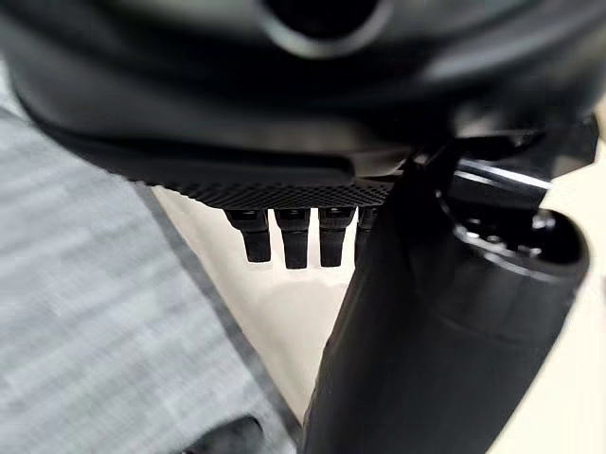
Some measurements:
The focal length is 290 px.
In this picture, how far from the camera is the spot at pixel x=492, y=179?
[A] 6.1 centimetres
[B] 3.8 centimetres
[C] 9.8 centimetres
A
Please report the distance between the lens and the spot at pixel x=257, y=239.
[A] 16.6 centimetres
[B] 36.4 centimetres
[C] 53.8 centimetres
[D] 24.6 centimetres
A
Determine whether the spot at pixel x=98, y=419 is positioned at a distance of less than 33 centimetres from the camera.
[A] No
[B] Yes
A
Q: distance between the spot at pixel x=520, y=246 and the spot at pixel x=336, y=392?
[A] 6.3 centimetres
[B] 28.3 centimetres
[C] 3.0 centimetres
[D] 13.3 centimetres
A
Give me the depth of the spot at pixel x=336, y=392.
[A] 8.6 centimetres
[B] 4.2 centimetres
A
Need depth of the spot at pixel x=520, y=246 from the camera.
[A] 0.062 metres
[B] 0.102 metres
A
